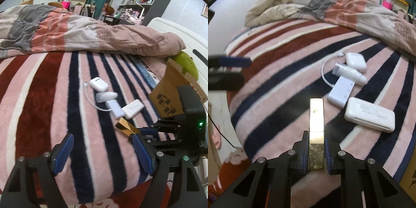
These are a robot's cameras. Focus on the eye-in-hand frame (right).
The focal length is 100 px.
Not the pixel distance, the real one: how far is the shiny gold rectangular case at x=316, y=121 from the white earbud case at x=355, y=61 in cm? 14.6 cm
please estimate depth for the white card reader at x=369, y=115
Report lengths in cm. 11.8 cm
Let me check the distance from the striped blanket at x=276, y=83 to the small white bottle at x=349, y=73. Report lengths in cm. 12.8 cm
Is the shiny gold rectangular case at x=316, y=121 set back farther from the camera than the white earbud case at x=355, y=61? nope
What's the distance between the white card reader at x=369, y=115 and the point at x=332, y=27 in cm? 36.4 cm
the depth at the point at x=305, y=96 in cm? 15.2 cm
